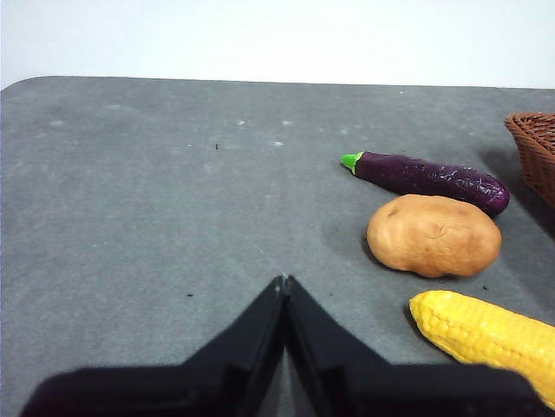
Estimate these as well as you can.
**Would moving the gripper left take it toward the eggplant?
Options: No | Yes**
No

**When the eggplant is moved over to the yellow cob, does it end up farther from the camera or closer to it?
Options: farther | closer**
closer

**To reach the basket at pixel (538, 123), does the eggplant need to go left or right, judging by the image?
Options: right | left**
right

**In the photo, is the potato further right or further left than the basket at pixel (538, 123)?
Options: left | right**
left

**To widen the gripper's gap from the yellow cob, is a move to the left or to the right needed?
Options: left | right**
left

